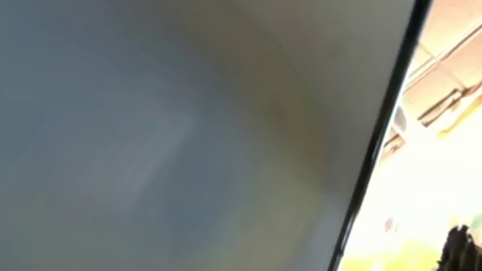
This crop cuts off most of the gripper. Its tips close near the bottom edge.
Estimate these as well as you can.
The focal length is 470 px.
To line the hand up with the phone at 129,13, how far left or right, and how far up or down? For the TCP to aim directly at the phone at 129,13, the required in-plane correction is 0.006 meters left and 0.056 meters up.
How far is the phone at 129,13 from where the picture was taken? In camera coordinates, the phone at 129,13 has a depth of 0.061 meters.
